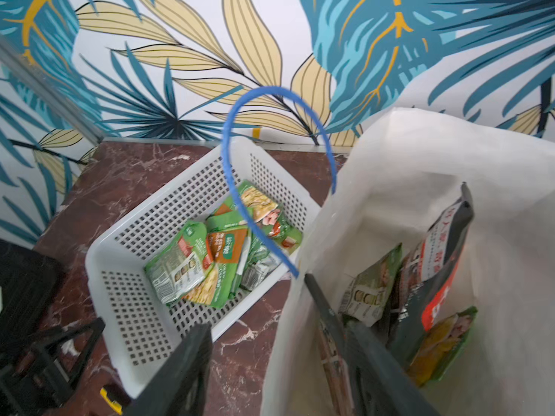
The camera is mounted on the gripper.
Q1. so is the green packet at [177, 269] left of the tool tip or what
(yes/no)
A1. yes

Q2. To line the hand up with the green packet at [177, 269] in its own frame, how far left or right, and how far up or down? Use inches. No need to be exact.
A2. The alignment correction needed for the green packet at [177, 269] in the gripper's frame is 8 in left and 10 in down.

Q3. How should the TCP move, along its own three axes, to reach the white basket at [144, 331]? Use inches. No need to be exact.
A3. The gripper should go 8 in left, 11 in down and 8 in forward.

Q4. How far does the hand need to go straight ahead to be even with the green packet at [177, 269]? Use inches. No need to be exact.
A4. Roughly 12 in ahead of the tips.

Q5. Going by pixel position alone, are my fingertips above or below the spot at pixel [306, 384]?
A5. The fingertips appear above the spot at pixel [306, 384] in the image.

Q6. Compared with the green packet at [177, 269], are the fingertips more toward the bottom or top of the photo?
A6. The fingertips are nearer the bottom of the photo than the green packet at [177, 269].

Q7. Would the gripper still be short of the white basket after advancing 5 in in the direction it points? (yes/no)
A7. yes

